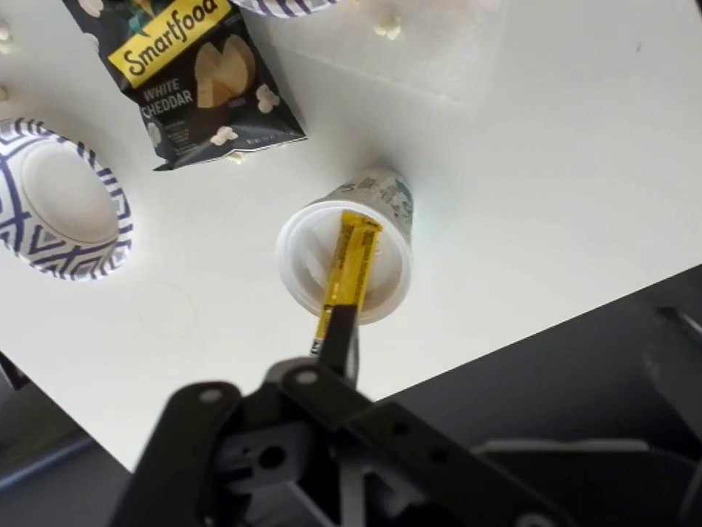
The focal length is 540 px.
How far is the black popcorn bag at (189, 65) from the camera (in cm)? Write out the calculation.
True size ≈ 10.7 cm
Edges: (128, 98), (249, 35)
Apparent size = √((249 - 128)² + (98 - 35)²) = 136 px
Distance = focal length · true size / apparent size = 540 · 10.7 / 136 = 42.5 cm
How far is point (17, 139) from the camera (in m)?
0.466
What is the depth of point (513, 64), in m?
0.397
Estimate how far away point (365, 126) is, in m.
0.436
